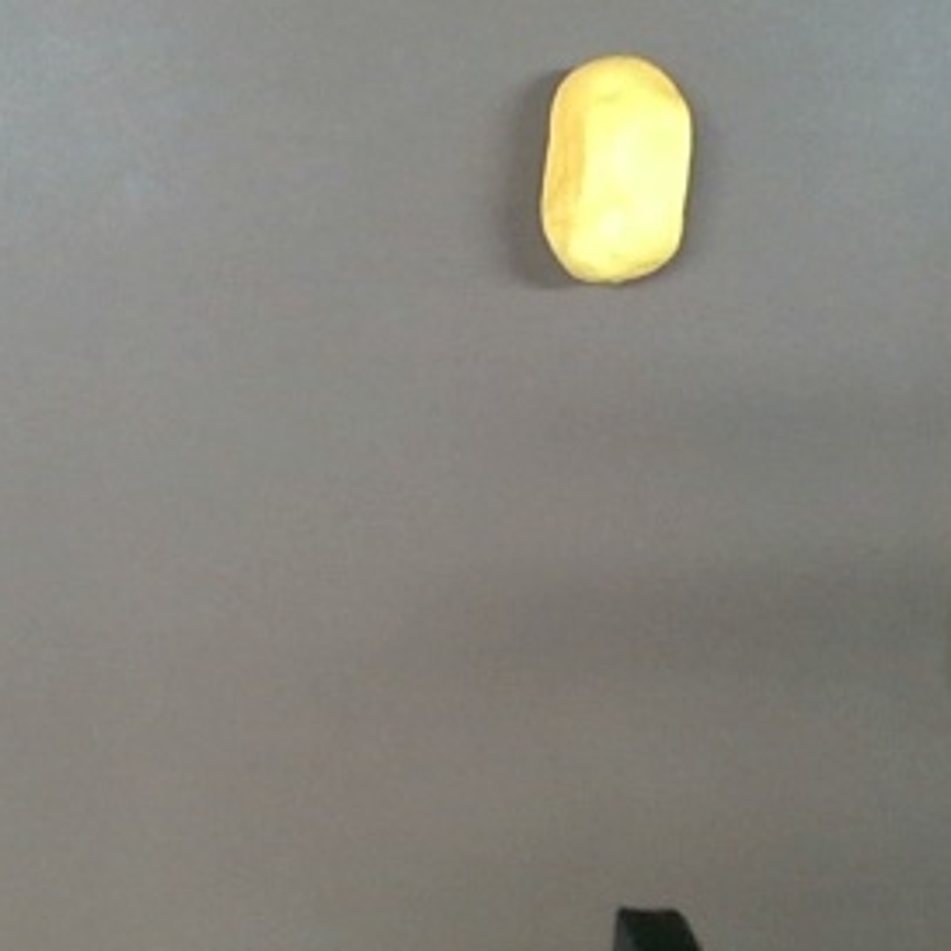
0.03 meters wide hole, the potato pass or not
Return a boolean.
false
What's the biggest dimension of the potato, in m? Answer in a sentence.
A ruler laid along the potato would read about 0.086 meters.
